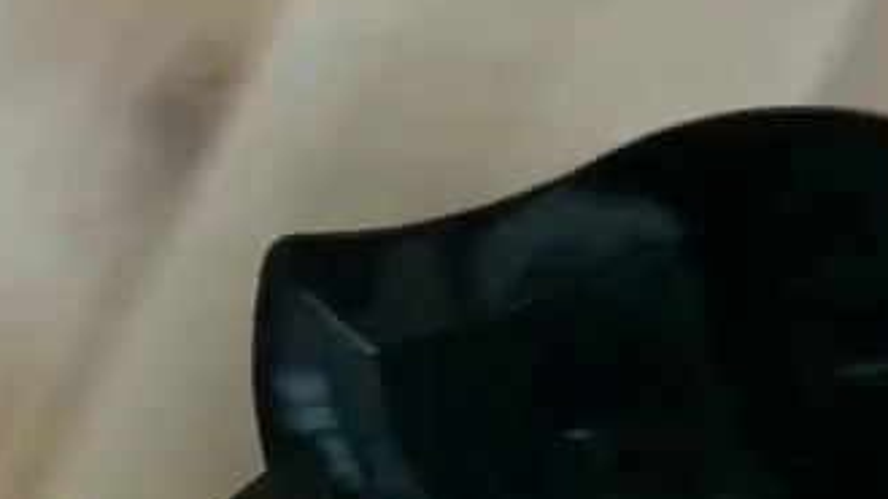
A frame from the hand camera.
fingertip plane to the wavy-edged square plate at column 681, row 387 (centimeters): 1.4
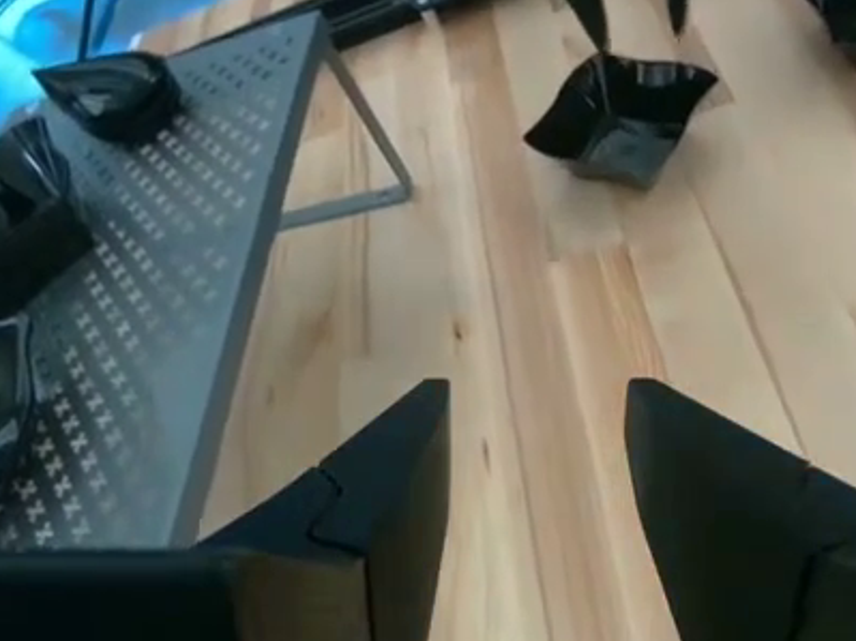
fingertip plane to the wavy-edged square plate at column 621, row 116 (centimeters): 34.1
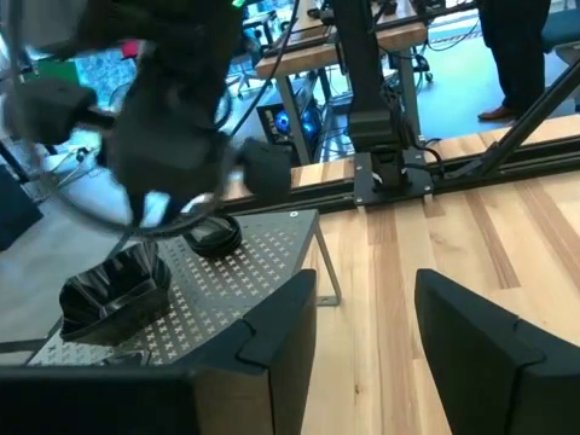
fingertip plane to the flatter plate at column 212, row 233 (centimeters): 26.4
